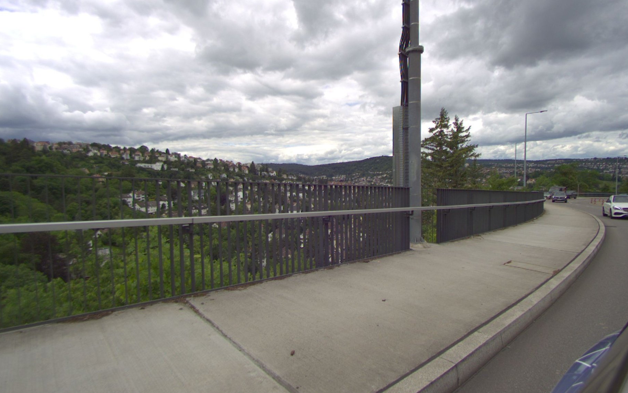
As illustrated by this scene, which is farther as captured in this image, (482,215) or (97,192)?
(482,215)

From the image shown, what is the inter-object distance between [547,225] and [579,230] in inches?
46.1

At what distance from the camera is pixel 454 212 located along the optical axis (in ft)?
28.7

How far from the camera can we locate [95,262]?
11.6 m

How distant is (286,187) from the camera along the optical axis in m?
4.83

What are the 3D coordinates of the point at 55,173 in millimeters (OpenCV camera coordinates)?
(-2330, -203, 3073)

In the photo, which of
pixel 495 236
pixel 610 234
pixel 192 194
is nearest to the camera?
pixel 192 194

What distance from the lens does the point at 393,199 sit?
6.73 meters

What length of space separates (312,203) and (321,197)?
29 centimetres

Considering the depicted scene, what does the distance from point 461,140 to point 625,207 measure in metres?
14.5

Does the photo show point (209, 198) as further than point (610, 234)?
No

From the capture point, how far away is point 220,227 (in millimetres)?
4308

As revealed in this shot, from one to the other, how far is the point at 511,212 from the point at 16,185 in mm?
13635

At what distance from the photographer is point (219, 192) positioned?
418cm

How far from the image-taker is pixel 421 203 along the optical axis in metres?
7.78

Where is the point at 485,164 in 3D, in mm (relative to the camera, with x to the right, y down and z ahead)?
(21717, -3884, 43227)

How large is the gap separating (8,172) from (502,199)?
12673 millimetres

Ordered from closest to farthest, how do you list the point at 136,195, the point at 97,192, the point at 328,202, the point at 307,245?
the point at 97,192, the point at 136,195, the point at 328,202, the point at 307,245

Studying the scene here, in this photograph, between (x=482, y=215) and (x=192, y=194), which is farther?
(x=482, y=215)

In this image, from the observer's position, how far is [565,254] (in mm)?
7327

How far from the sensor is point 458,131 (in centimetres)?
3713

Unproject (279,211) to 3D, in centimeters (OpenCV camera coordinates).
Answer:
(-47, 20, 464)

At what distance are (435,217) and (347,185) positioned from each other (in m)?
3.35
